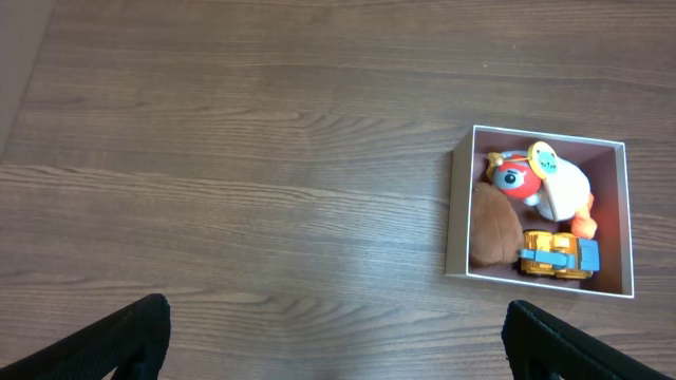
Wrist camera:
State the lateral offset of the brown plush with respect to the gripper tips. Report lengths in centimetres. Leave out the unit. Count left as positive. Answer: -19.0
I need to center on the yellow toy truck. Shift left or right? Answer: right
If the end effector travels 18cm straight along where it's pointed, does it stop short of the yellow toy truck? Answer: yes
